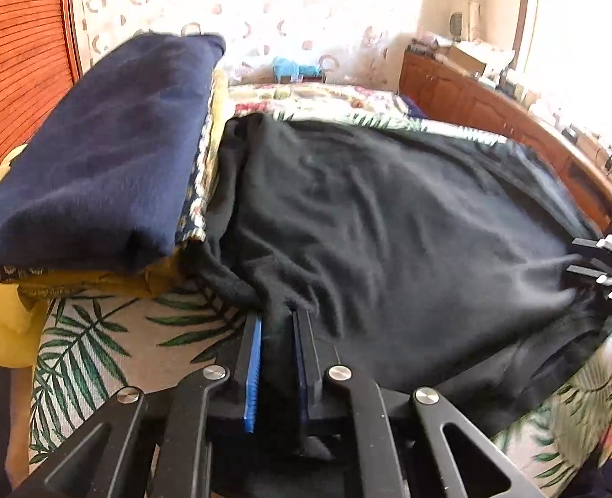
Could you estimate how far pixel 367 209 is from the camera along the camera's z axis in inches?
7.34

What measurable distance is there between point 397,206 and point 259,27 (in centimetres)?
191.0

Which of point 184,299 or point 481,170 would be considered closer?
point 184,299

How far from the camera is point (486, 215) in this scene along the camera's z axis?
0.223m

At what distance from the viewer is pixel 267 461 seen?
0.307ft

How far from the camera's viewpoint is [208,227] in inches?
5.82

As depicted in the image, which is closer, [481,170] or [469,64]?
[481,170]

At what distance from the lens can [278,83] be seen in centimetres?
164.1

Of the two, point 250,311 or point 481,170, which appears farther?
point 481,170

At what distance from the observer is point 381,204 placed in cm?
19.3

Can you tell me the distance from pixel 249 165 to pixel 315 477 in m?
0.191

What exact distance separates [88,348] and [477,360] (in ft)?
0.707

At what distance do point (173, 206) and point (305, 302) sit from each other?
0.072 m

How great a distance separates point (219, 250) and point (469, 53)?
2.025m

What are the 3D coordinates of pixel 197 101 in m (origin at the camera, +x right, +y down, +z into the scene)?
(-0.065, -0.092, 0.150)

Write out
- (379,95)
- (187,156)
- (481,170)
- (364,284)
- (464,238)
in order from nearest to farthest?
(187,156), (364,284), (464,238), (481,170), (379,95)

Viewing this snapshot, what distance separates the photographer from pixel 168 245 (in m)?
0.098

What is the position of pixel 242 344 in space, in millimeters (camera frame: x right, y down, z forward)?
(-21, 32, 90)

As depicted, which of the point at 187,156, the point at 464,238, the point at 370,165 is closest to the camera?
the point at 187,156

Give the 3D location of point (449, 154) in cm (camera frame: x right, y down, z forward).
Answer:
(17.0, -10.9, 28.8)

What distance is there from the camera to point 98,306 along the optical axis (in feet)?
0.441

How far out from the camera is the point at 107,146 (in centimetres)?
11.5

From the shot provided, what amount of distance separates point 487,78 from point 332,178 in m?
1.846
